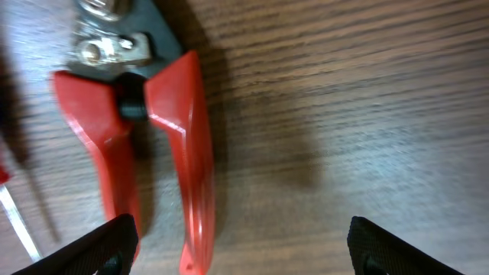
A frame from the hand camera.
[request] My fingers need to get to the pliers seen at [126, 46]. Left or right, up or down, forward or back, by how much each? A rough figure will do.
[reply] 36 mm left; 65 mm up; 10 mm forward
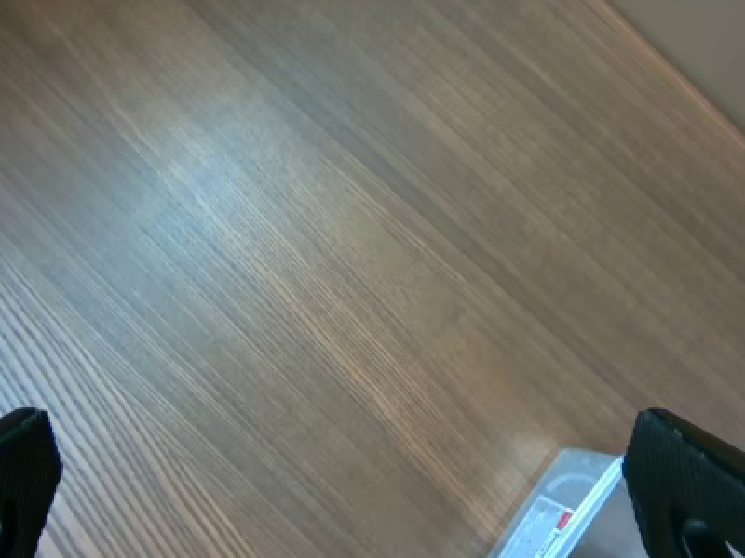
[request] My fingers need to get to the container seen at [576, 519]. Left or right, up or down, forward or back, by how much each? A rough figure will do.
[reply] 130 mm right; 228 mm down; 162 mm forward
